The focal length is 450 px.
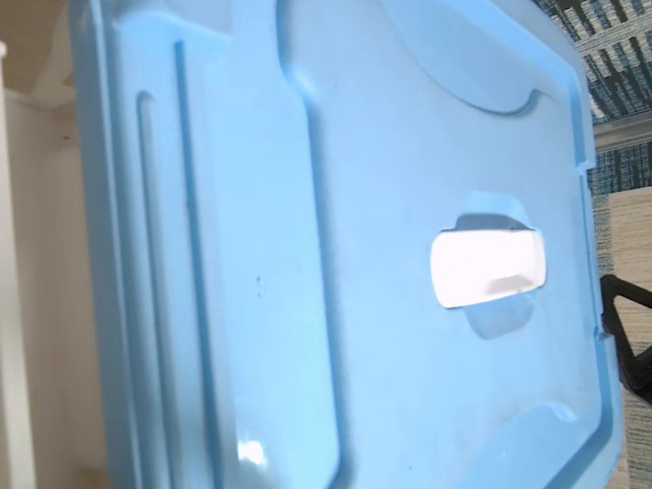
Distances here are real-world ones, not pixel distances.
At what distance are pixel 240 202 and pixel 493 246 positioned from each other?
0.454ft

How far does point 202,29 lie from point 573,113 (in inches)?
10.59

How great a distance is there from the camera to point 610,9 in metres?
0.61

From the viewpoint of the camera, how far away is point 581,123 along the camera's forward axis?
0.31 meters

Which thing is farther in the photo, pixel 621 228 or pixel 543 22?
pixel 621 228

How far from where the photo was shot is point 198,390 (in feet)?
0.27

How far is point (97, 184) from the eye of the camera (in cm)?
7.4

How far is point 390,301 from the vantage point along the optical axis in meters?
0.15

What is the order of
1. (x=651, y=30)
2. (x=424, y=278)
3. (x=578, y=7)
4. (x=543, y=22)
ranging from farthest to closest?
1. (x=651, y=30)
2. (x=578, y=7)
3. (x=543, y=22)
4. (x=424, y=278)

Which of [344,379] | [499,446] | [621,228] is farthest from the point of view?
[621,228]

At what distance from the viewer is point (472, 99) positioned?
0.21 metres

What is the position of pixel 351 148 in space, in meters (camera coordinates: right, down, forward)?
(0.006, -0.026, 0.142)

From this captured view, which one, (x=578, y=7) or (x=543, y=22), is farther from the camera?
(x=578, y=7)

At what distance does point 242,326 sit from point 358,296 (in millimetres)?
47

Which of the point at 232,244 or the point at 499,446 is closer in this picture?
the point at 232,244

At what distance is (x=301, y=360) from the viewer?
4.54 inches

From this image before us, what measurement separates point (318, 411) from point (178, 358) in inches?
2.05

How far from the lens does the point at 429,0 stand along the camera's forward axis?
191 millimetres

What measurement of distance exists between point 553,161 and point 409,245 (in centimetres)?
15.1

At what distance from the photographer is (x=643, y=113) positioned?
82.6 cm

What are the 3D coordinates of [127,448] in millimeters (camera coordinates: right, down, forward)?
(-35, 34, 71)

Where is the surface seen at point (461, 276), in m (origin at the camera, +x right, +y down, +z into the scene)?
(0.048, 0.012, 0.189)

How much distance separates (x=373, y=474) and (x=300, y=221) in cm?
7.3
